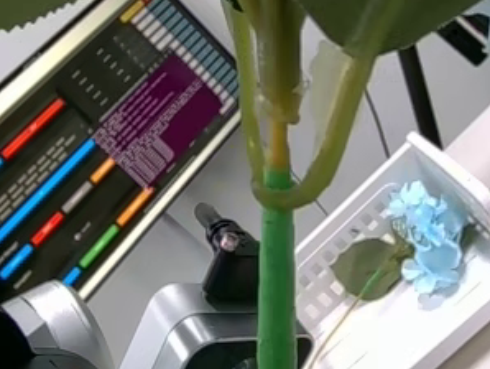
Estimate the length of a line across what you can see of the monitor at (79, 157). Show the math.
Physical size ≈ 59.1 cm
Edge pixels: (9, 78), (139, 225)
Size in pixels = √((139 - 9)² + (225 - 78)²) = 196 px
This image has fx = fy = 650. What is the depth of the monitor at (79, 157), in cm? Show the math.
Distance = focal length × physical size / size in pixels = 650 × 59.1 / 196 = 196.0 cm
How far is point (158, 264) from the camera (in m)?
2.492
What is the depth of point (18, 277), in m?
1.854
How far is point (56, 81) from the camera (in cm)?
196.4
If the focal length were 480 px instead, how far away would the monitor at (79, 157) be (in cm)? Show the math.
Distance = focal length × physical size / size in pixels = 480 × 59.1 / 196 = 144.7 cm
